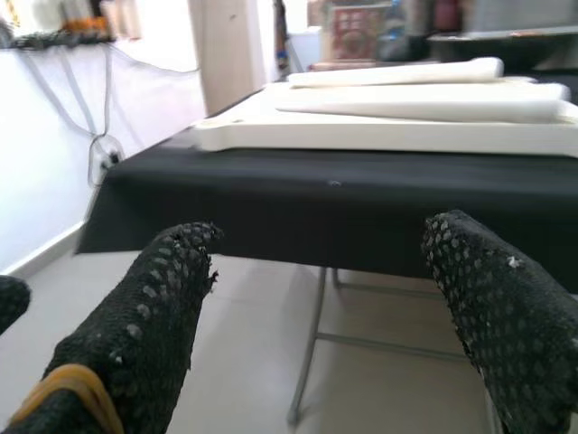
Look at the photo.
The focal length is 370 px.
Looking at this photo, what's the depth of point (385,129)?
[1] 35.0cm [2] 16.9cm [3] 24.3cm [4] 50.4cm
1
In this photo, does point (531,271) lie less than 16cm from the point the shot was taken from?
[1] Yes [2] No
1
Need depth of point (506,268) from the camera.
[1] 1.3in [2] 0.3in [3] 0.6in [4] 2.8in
4
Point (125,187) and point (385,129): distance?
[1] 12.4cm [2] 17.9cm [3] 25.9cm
3
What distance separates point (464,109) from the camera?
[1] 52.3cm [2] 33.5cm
2
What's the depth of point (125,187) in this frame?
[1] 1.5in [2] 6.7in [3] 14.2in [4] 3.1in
3
